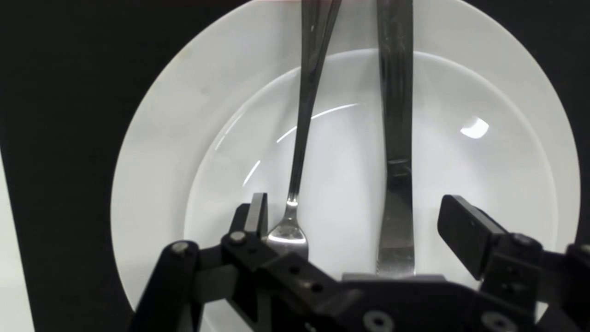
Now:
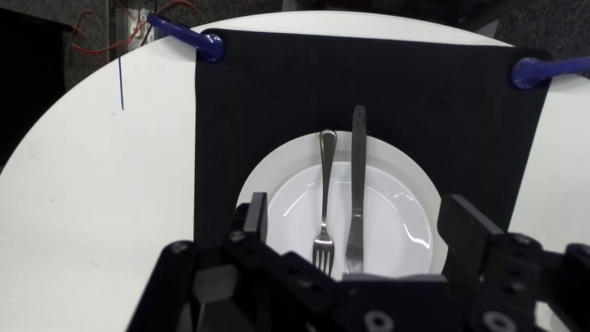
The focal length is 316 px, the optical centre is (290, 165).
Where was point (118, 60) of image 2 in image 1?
out of view
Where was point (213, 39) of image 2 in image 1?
out of view
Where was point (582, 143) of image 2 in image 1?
out of view
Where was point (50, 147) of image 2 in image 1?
out of view
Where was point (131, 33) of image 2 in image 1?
out of view
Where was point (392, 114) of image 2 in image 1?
out of view
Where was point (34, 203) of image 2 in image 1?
out of view
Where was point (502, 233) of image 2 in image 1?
on the gripper
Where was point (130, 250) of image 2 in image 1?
out of view
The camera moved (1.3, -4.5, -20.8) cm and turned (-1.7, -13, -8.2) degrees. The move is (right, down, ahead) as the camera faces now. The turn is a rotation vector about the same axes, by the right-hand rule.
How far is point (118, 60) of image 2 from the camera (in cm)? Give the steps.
Match in image 1: out of view, so can't triangulate
Depth ≈ 39.5 cm
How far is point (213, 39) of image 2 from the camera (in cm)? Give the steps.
Match in image 1: out of view, so can't triangulate
Depth ≈ 35.7 cm
